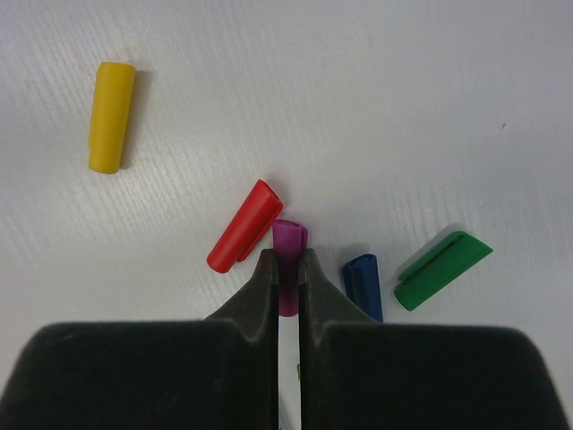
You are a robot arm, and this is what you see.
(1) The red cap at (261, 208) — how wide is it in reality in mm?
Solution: 14 millimetres
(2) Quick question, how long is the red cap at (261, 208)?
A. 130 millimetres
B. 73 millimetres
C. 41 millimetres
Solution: C
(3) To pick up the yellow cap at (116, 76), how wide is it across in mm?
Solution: 12 millimetres
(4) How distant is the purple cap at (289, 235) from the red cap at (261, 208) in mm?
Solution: 15 millimetres
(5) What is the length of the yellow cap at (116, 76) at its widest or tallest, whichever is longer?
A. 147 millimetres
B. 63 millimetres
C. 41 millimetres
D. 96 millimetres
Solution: C
